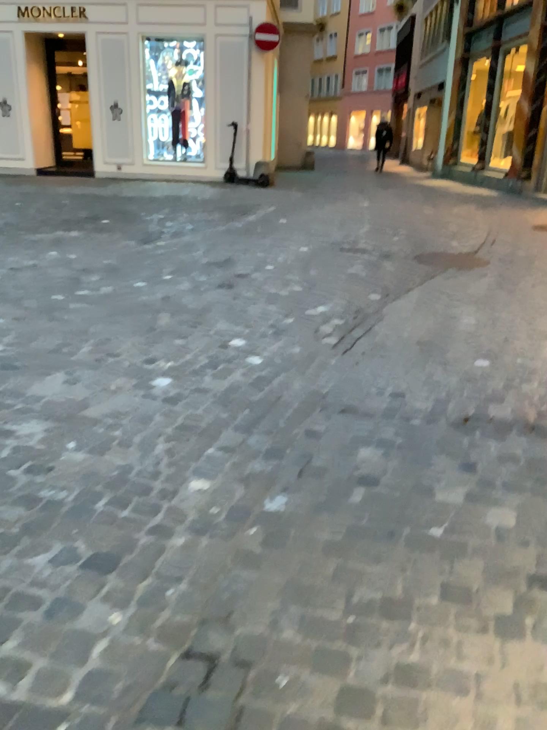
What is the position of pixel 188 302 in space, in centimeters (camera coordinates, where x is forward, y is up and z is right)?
(438, 40, -61)

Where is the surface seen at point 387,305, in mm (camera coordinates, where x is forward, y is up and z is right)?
(4457, 381, 847)

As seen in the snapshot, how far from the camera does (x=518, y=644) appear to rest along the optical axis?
59.0 inches

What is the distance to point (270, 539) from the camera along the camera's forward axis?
1.92 m

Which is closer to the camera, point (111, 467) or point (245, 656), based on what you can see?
point (245, 656)

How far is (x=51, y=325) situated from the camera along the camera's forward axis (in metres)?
3.87

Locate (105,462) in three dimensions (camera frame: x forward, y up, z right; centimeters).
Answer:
(232, -40, -64)

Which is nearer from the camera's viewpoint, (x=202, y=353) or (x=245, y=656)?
(x=245, y=656)

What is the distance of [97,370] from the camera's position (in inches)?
124

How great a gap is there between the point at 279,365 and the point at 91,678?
2.08 metres

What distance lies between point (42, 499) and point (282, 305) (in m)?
2.63

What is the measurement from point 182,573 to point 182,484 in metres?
0.47

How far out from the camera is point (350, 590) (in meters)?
1.69

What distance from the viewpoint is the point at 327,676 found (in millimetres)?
1426

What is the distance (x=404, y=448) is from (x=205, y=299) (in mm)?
2393

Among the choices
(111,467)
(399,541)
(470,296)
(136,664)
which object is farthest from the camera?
(470,296)

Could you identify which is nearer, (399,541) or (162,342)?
(399,541)

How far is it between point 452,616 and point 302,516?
1.96 ft

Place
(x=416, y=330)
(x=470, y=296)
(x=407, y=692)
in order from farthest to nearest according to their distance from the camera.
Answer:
(x=470, y=296) → (x=416, y=330) → (x=407, y=692)

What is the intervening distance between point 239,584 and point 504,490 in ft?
3.33

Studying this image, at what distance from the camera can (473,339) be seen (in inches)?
145

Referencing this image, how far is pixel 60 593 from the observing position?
66.1 inches

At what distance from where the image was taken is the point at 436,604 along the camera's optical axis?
5.35 ft
